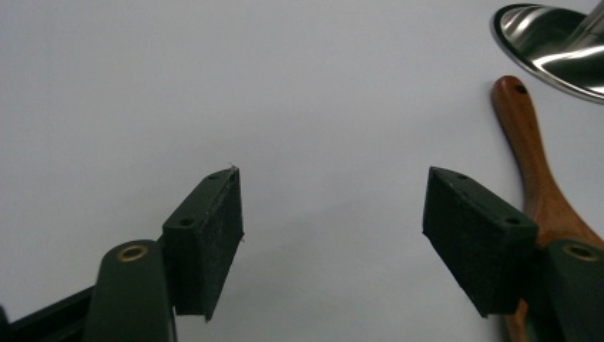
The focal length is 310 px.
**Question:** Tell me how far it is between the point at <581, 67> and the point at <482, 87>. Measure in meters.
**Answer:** 0.102 m

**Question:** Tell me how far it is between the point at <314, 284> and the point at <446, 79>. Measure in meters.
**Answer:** 0.186 m

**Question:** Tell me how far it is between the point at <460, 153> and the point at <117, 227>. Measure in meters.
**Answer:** 0.195 m

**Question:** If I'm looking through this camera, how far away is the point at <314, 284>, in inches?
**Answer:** 5.4 in

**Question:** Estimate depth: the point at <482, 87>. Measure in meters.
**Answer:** 0.233 m

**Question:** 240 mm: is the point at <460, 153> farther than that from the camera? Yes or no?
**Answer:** No

